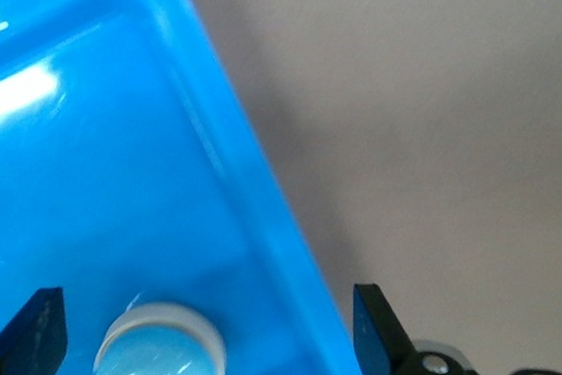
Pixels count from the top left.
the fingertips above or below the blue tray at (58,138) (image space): Below.
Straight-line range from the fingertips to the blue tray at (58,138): 11 centimetres.
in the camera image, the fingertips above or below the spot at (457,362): Above.
